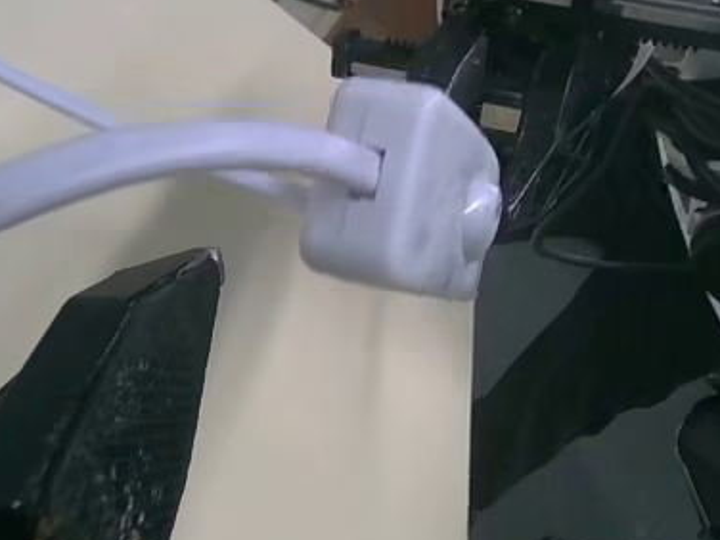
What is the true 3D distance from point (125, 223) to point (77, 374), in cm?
Roughly 22.7 centimetres in a straight line.
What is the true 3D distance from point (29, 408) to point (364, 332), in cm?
Roughly 27.6 centimetres in a straight line.
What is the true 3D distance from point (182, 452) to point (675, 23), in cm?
Roughly 13.9 centimetres in a straight line.
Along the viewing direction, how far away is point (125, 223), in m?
It's roughly 0.284 metres from the lens.
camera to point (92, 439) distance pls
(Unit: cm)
6.5 centimetres from the camera.
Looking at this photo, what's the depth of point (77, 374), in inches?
2.6 inches.
